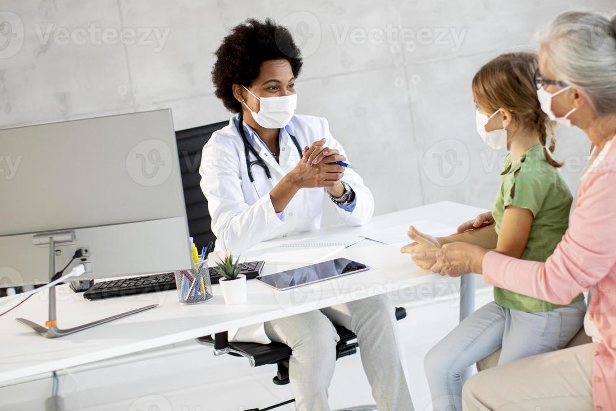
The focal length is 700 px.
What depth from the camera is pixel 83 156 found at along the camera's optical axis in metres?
1.83

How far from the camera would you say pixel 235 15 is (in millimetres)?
3684

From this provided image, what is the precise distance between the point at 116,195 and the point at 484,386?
1.04 m

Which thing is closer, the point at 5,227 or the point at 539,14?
the point at 5,227

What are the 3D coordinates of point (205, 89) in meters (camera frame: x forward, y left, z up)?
(3.72, 0.54, 0.62)

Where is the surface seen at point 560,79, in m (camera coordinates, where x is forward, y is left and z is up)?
(1.58, -0.58, 0.29)

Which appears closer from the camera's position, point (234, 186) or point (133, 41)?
point (234, 186)

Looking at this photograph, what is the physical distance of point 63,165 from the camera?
183cm

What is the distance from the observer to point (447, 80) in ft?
12.9

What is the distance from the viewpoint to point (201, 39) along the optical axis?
3.68 metres

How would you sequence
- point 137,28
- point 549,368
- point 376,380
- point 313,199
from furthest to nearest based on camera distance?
1. point 137,28
2. point 313,199
3. point 376,380
4. point 549,368

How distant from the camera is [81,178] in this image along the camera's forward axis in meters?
1.84

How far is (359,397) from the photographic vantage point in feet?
10.2

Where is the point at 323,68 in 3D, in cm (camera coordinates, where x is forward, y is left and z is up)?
(381, -9, 75)

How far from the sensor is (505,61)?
1852 mm

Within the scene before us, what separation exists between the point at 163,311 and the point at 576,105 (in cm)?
116

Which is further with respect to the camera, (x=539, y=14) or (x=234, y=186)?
(x=539, y=14)

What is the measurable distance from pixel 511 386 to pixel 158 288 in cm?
105

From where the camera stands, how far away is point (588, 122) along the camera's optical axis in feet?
5.27

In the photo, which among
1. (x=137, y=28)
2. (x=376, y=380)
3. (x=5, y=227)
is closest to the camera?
(x=5, y=227)

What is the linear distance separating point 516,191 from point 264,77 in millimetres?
1280

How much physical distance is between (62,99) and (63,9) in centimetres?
45

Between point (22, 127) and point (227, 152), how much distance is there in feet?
3.09
